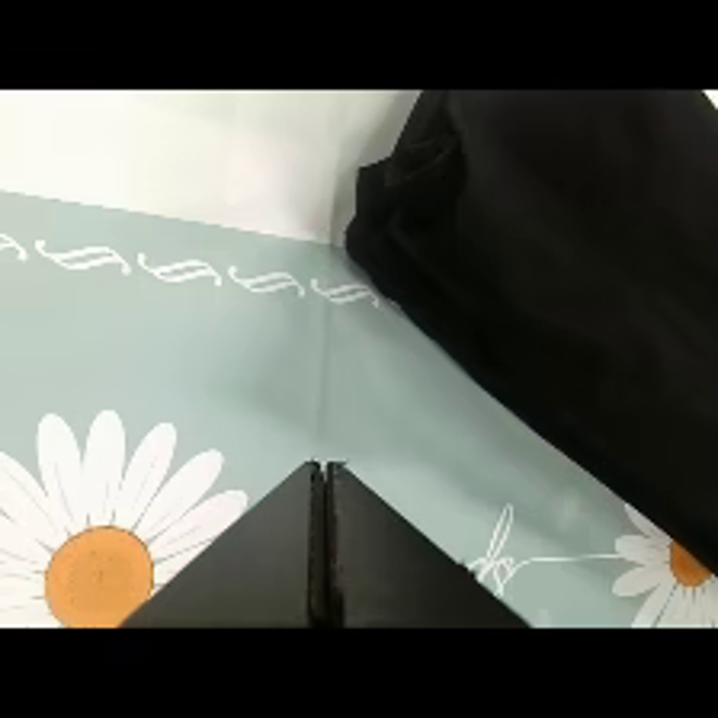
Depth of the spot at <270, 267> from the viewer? About 0.30 m
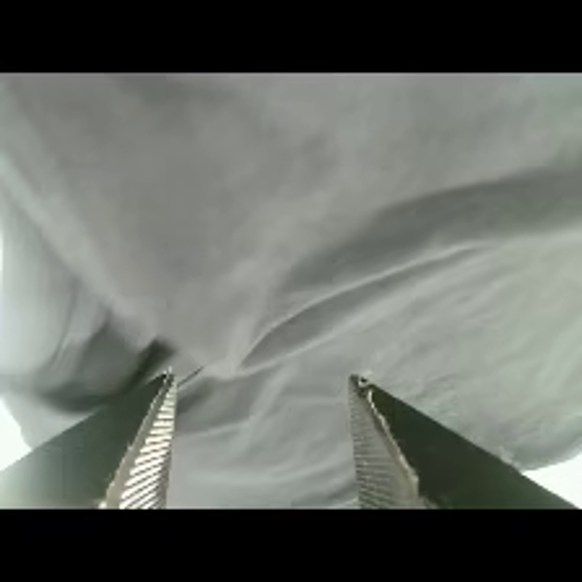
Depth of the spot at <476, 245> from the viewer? About 0.25 m
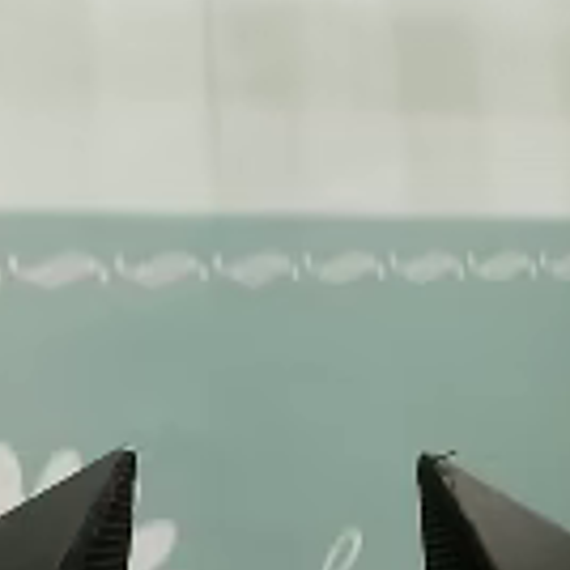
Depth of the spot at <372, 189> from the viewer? About 0.38 m
